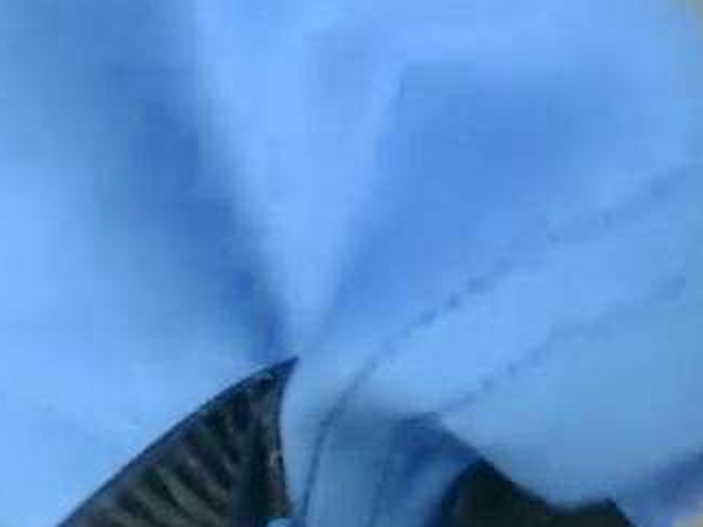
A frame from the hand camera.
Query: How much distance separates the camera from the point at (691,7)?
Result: Close to 12.3 cm.
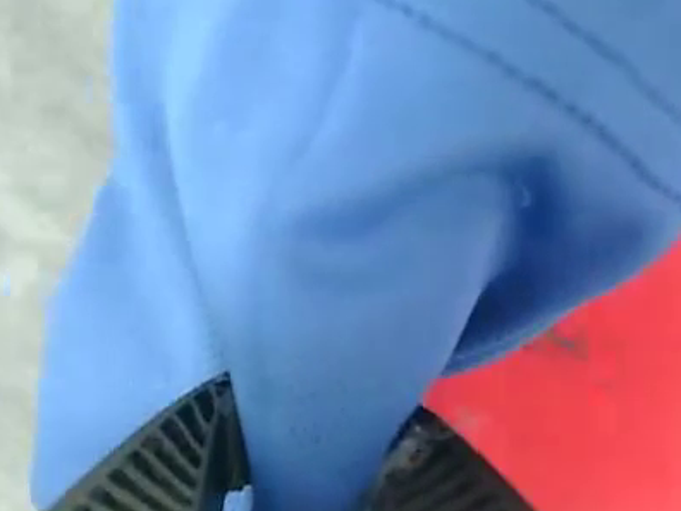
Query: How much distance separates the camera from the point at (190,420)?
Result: Close to 11.8 cm.
